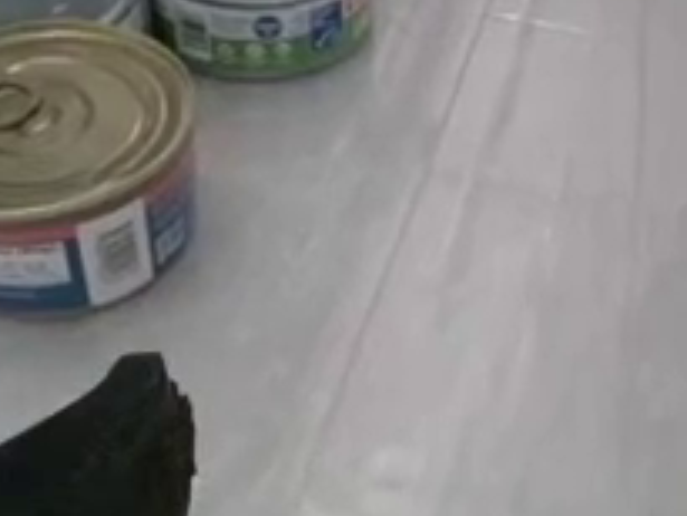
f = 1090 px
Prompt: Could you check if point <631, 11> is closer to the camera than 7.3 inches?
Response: no

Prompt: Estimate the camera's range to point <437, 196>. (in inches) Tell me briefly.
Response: 13.7 inches, roughly.

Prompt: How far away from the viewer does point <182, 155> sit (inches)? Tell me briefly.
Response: Roughly 11.9 inches from the viewpoint.

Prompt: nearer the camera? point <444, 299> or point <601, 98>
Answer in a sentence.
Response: Point <444, 299> is nearer.

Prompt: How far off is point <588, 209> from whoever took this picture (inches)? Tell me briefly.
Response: Roughly 13.6 inches from the viewpoint.

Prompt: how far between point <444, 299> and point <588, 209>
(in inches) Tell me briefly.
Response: Approximately 2.5 inches.

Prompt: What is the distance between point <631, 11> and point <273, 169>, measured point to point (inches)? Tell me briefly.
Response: ~6.7 inches

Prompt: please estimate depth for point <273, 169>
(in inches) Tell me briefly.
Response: Looks like 14.1 inches.

